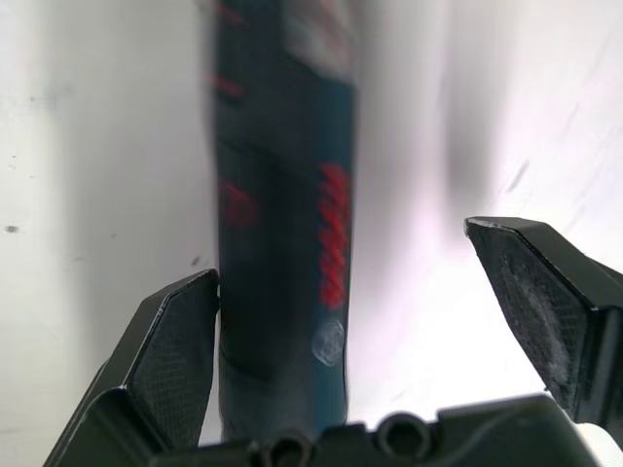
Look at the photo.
What's the depth to the spot at pixel column 7, row 188?
Options: 19.3 cm | 10.9 cm | 34.0 cm
10.9 cm
Find the depth of the long black electric screwdriver located at column 283, row 234.
Options: 8.1 cm | 4.6 cm | 2.6 cm | 14.4 cm
8.1 cm
closer to camera: the spot at pixel column 34, row 40 or the spot at pixel column 275, row 28?
Options: the spot at pixel column 275, row 28 | the spot at pixel column 34, row 40
the spot at pixel column 275, row 28
